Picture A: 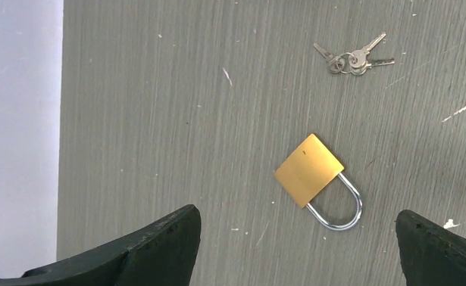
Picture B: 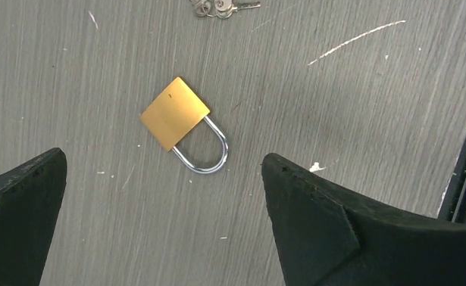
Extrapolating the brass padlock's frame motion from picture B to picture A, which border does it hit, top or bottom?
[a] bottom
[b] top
[a]
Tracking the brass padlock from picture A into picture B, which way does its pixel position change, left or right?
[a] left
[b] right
[a]
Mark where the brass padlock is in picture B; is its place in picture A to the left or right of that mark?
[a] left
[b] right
[b]
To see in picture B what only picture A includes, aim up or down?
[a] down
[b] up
[b]
